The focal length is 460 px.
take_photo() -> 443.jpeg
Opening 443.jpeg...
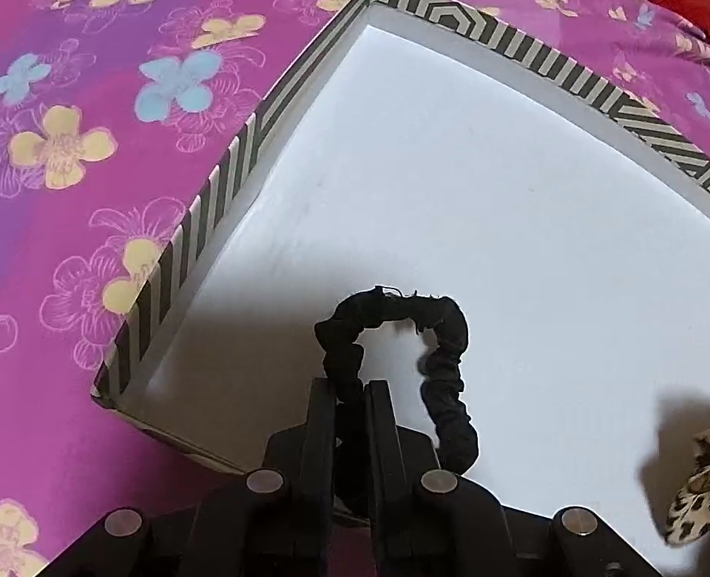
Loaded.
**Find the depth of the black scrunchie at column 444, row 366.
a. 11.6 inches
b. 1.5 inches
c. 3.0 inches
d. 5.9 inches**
d

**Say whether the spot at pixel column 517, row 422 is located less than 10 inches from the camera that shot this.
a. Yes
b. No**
a

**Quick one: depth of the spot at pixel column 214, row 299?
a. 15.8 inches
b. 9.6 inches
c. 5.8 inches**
c

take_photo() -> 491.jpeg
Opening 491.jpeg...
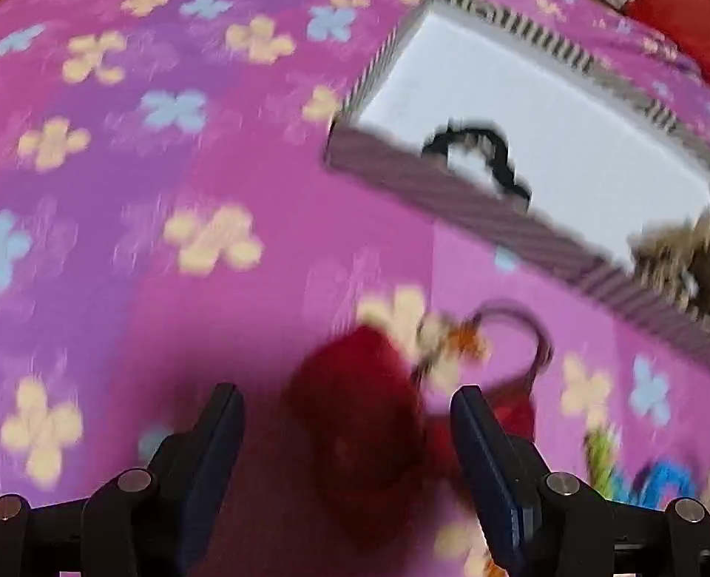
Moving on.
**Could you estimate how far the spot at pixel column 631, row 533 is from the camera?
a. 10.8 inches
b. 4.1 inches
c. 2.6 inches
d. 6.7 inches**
c

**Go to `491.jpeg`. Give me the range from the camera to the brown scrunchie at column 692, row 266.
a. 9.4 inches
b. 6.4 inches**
a

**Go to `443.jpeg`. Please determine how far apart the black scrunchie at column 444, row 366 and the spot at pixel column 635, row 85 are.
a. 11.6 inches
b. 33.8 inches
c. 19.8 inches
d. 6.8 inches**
a

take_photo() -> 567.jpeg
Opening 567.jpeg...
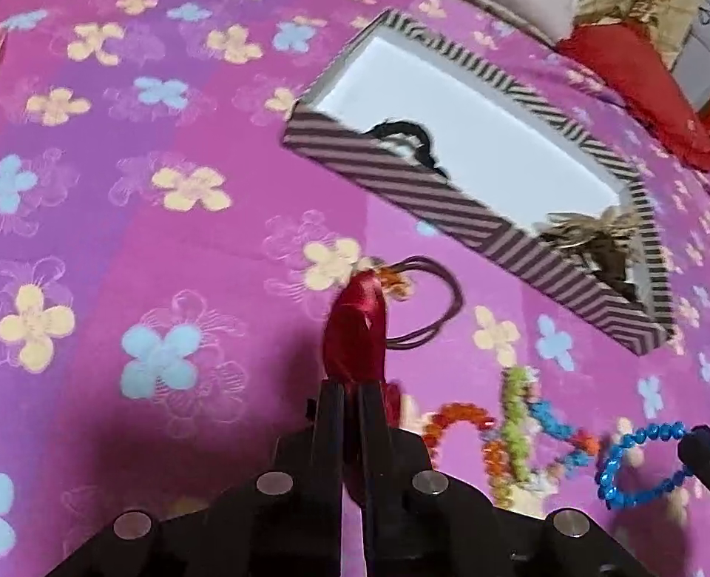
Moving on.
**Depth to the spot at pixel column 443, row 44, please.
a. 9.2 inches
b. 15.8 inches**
b

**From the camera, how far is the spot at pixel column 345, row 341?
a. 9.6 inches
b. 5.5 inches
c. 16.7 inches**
b

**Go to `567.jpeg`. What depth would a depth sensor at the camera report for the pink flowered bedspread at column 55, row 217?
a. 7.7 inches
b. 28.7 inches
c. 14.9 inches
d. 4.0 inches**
a

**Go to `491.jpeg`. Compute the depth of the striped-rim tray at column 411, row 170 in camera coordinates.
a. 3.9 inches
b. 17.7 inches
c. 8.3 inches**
c

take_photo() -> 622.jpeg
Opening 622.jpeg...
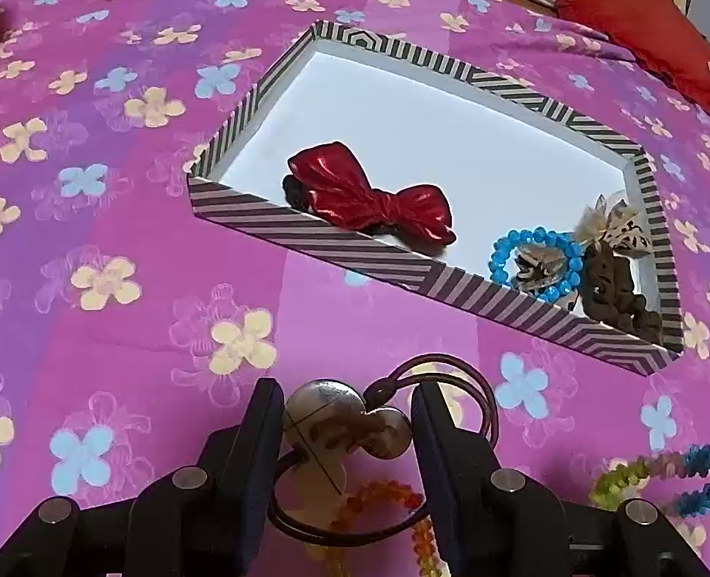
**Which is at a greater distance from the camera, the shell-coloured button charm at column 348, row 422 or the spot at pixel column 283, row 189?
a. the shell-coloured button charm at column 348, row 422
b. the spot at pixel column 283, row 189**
b

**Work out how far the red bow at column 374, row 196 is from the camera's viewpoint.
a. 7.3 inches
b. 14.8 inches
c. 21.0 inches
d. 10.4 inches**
d

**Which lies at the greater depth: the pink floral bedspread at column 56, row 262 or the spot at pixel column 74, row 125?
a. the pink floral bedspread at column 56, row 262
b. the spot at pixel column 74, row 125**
b

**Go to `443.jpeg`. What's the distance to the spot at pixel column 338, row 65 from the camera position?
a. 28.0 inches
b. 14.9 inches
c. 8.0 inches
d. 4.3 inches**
c

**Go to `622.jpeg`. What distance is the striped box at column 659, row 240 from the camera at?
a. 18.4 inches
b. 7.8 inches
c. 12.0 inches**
c

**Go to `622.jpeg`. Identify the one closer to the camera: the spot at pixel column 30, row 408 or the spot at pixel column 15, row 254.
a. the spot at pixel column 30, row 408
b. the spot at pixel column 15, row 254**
a

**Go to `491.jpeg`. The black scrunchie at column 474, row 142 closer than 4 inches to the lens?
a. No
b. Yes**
a

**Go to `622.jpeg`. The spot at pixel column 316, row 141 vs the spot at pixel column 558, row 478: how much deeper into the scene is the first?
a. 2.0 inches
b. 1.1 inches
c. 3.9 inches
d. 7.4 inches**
c

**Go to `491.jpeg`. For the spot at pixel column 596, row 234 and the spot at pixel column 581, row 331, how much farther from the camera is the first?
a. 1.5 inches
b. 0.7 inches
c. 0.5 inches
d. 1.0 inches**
a

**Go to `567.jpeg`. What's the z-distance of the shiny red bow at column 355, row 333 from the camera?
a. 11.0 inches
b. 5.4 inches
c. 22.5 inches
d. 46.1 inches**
b

